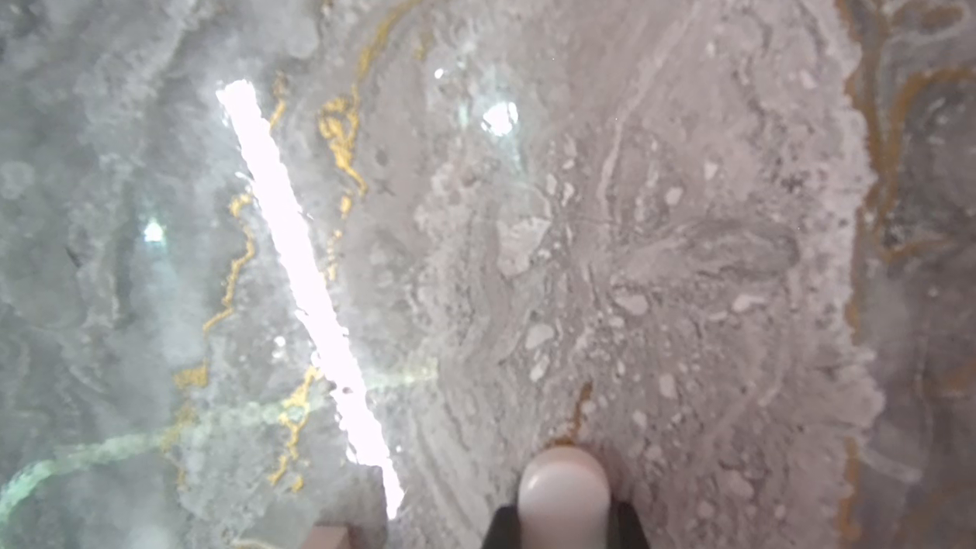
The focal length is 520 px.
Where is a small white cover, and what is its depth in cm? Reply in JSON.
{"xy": [562, 509], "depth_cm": 8.9}
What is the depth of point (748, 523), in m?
0.096
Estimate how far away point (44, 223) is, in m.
0.090
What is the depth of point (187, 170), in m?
0.087
